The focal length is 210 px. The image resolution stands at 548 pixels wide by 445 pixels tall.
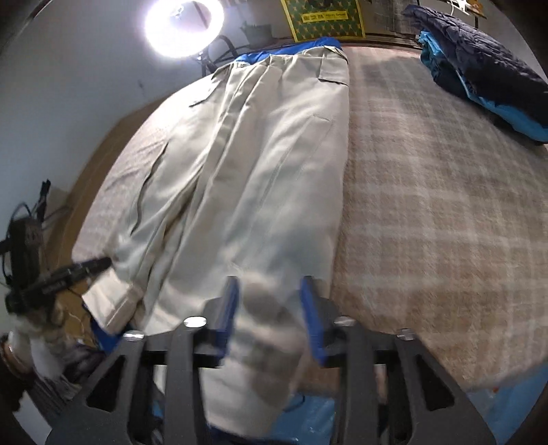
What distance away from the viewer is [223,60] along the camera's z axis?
0.902 m

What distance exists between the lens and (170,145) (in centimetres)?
28.3

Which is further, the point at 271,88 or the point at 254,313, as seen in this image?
the point at 271,88

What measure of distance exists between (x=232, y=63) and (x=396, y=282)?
0.498m

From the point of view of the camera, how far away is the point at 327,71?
0.260 metres

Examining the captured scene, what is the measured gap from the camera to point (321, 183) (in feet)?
0.532

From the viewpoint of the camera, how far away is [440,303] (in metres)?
0.109

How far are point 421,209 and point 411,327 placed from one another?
9.9 cm

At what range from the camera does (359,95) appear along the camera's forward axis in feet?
0.813

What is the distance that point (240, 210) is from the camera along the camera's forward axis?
0.606ft

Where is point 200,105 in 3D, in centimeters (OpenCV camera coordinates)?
(-12.6, -22.2, 32.3)

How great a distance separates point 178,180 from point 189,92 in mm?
503

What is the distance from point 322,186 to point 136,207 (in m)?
0.228

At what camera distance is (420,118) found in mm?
190

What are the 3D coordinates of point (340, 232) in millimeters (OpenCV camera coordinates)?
(58, 4, 164)

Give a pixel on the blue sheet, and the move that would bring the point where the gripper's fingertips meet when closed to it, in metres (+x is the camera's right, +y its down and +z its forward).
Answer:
[291, 50], offset (0.054, -0.483, 0.257)

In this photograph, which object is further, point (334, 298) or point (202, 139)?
point (202, 139)
